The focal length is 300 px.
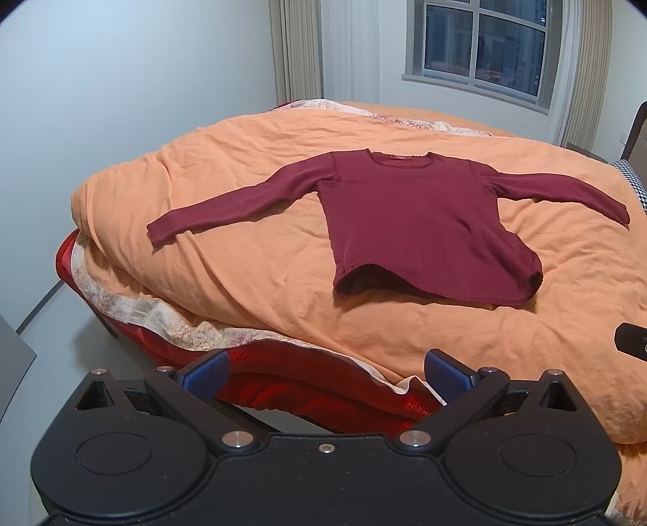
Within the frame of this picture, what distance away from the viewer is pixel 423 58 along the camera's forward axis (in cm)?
220.0

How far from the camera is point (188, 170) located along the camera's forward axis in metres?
0.779

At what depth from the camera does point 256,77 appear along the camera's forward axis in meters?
2.171

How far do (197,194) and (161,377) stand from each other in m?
0.702

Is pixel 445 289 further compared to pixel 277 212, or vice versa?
pixel 277 212

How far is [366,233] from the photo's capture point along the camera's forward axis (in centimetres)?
54.9

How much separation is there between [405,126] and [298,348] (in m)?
0.882

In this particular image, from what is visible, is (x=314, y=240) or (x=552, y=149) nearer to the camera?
(x=314, y=240)

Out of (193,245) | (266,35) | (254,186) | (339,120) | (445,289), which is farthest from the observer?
(266,35)

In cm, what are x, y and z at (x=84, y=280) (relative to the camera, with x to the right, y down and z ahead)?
(-68.9, 0.4, 65.6)

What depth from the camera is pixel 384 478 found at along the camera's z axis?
0.160 ft

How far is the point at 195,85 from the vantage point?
1.696 metres

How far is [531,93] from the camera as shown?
6.427ft

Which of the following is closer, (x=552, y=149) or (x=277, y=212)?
(x=277, y=212)

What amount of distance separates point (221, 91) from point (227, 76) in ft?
0.476

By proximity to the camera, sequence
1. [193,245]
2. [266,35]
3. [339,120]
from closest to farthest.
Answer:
[193,245] < [339,120] < [266,35]

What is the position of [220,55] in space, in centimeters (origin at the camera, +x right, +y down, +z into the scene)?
(-81.8, -170.1, 173.6)

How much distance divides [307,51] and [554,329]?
2.845 m

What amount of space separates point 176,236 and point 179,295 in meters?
0.128

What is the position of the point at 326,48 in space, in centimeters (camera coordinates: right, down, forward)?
(-0.9, -207.0, 214.9)

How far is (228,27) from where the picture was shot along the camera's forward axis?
1.650m

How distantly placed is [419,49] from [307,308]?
2.840 m

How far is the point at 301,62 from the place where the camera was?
7.450ft
